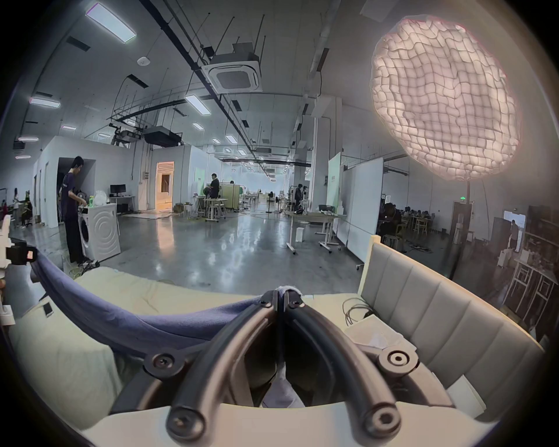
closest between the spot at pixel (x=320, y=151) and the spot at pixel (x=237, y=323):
spot at pixel (x=237, y=323)
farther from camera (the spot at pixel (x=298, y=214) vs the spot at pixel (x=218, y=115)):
spot at pixel (x=218, y=115)
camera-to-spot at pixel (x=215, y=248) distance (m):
3.0
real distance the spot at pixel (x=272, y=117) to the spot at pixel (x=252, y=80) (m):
4.3
